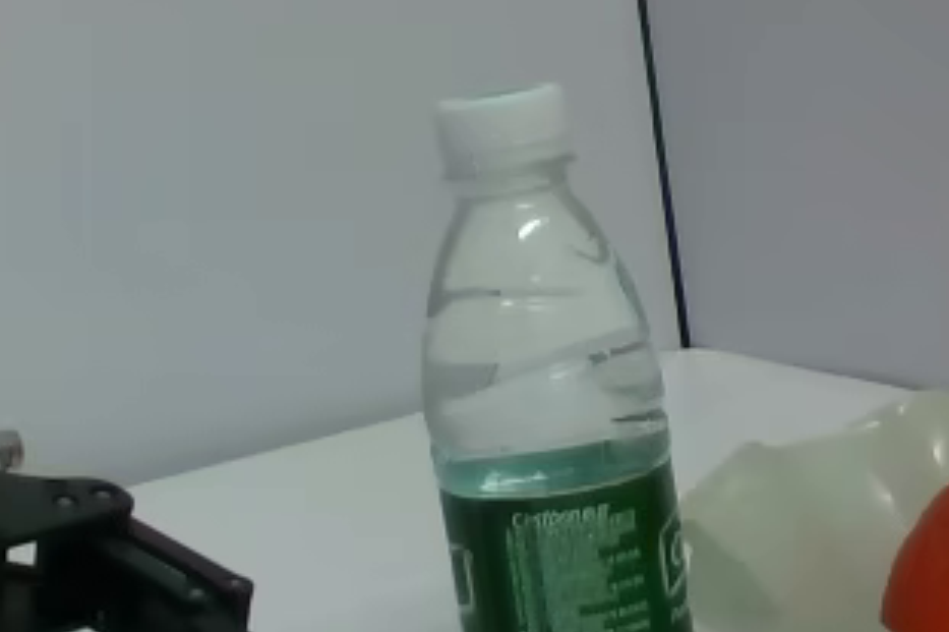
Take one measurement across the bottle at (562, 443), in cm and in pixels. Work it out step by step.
True span: about 5.7 cm
Edges: (436, 463), (665, 428)
Span in the image = sqrt((665 - 436)^2 + (463 - 428)^2) = 232 px
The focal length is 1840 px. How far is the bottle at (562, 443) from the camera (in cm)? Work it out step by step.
Depth = focal length * true span / span in the image = 1840 * 5.7 / 232 = 45.2 cm
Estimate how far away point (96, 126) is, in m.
0.86
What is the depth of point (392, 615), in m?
0.63
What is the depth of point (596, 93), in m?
0.93
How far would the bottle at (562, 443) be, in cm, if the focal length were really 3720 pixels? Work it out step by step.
Depth = focal length * true span / span in the image = 3720 * 5.7 / 232 = 91.4 cm
